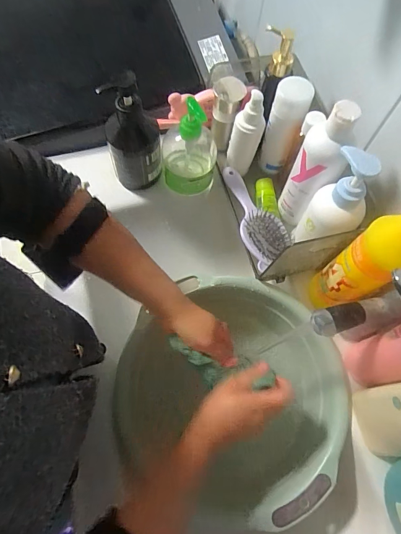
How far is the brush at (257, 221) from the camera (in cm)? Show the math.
Opposite edges: (225, 166), (277, 257)
Physical size parallel to the image plane: about 15.8 cm
Size in the image = sqrt((277 - 225)^2 + (257 - 166)^2) = 105 px
Focal length: about 350 px
Distance = focal length * physical size / size in the image = 350 * 15.8 / 105 = 52.7 cm
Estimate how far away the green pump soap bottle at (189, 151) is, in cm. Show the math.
Opposite edges: (187, 96), (193, 194)
Physical size parallel to the image plane: about 14.7 cm
Size in the image = sqrt((193 - 187)^2 + (194 - 96)^2) = 98 px
Distance = focal length * physical size / size in the image = 350 * 14.7 / 98 = 52.5 cm
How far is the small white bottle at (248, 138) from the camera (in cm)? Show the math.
Opposite edges: (261, 91), (234, 169)
Physical size parallel to the image plane: about 12.0 cm
Size in the image = sqrt((261 - 234)^2 + (169 - 91)^2) = 83 px
Distance = focal length * physical size / size in the image = 350 * 12.0 / 83 = 50.6 cm
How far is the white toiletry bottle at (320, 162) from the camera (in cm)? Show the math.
Opposite edges: (346, 99), (293, 226)
Physical size parallel to the image plane: about 18.3 cm
Size in the image = sqrt((346 - 293)^2 + (226 - 99)^2) = 138 px
Distance = focal length * physical size / size in the image = 350 * 18.3 / 138 = 46.4 cm
